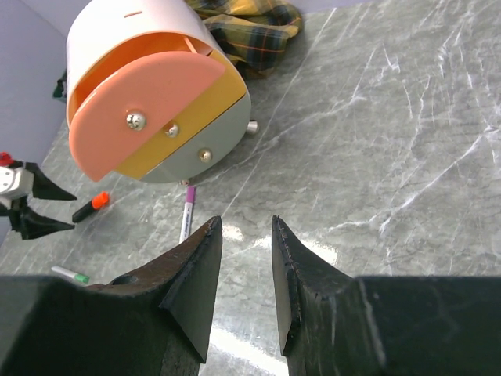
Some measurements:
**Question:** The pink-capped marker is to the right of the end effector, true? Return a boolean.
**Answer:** False

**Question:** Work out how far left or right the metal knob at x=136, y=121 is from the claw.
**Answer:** 12.5 centimetres to the left.

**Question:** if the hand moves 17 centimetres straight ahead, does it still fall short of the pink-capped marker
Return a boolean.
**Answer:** True

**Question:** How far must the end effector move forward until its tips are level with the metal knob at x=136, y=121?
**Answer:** 18.2 centimetres.

